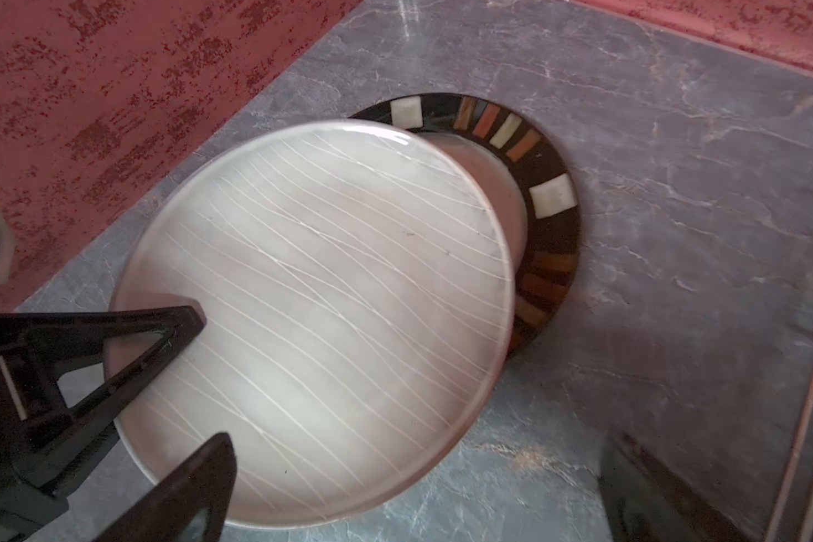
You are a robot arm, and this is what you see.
Should you shift left or right to be lined up with the pale white plate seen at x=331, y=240?
Left.
how much further does the gripper need to advance to be level with the pale white plate
About 13.5 cm.
